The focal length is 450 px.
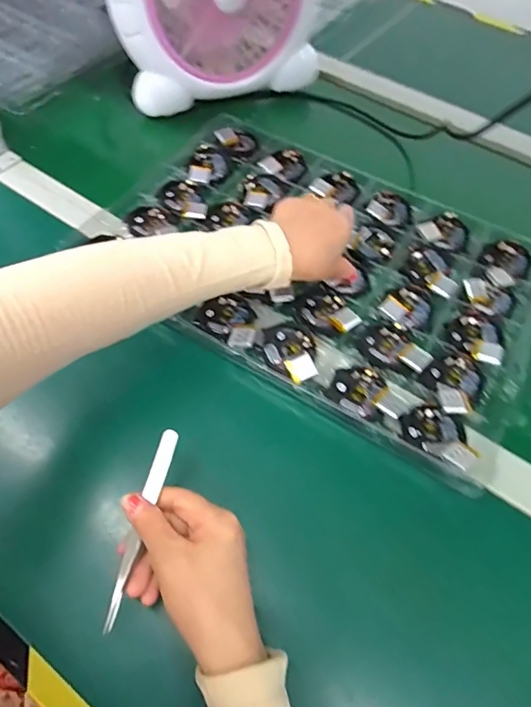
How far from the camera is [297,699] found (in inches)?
16.84

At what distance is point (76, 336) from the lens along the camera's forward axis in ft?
0.938

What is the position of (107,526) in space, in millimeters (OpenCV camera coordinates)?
(-160, 175, 454)

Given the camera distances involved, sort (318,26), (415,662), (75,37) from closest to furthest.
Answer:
1. (415,662)
2. (75,37)
3. (318,26)

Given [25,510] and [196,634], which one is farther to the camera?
[25,510]

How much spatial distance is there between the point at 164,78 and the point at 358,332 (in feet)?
1.350

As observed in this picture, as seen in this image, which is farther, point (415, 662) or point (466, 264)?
point (466, 264)

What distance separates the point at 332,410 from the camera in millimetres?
386

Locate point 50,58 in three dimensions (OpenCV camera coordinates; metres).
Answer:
(-0.292, -0.400, 0.613)

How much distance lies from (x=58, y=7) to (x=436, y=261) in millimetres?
683

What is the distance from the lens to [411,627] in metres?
0.415

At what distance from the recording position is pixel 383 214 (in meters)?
0.521

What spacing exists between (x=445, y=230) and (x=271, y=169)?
0.696 feet

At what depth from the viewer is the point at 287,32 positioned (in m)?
0.589

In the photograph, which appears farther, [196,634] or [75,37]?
[75,37]

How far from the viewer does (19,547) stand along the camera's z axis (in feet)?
1.424

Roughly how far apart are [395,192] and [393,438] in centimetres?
31.1

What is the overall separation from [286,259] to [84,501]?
0.322 m

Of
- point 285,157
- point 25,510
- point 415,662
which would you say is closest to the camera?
point 415,662

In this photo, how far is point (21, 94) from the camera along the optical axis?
58.6cm

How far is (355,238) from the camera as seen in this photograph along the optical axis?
1.627 feet

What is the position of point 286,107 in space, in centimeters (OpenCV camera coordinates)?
(3.0, -36.3, 67.8)

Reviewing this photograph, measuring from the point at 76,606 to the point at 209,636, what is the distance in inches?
9.48
